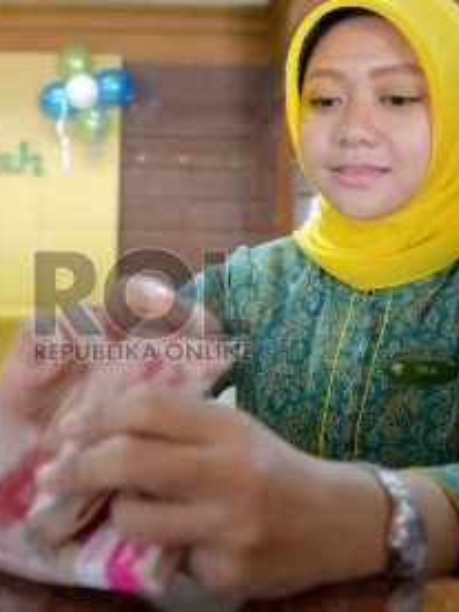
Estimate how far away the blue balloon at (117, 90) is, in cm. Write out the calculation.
Edge pixels: (114, 68), (114, 106)
Physical size ≈ 25.4 cm
Size in pixels = 106 - 68 = 38 px
Focal length ≈ 940 px
Depth = focal length × physical size / size in pixels = 940 × 25.4 / 38 = 628.3 cm
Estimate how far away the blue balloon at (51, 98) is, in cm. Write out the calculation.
Edge pixels: (54, 81), (54, 119)
Physical size ≈ 25.5 cm
Size in pixels = 119 - 81 = 38 px
Depth = focal length × physical size / size in pixels = 940 × 25.5 / 38 = 630.8 cm
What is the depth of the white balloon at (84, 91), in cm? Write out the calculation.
Edge pixels: (81, 73), (81, 110)
Physical size ≈ 24.4 cm
Size in pixels = 110 - 73 = 37 px
Depth = focal length × physical size / size in pixels = 940 × 24.4 / 37 = 619.9 cm
